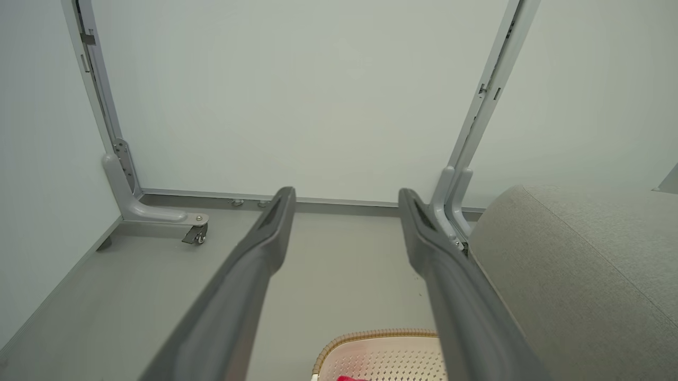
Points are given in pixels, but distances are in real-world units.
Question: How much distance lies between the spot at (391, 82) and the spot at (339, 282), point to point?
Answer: The spot at (391, 82) and the spot at (339, 282) are 0.546 metres apart.

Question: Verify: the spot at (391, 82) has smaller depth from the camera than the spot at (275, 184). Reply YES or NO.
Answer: YES.

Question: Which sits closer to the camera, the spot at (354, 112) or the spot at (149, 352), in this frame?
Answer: Comparing how far the spot at (354, 112) and the spot at (149, 352) are from the camera, the nearer is the spot at (149, 352).

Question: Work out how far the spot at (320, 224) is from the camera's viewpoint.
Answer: Along the camera's viewing axis, the spot at (320, 224) is 0.861 metres out.

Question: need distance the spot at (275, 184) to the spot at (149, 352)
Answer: The spot at (275, 184) and the spot at (149, 352) sit about 0.489 metres from each other.

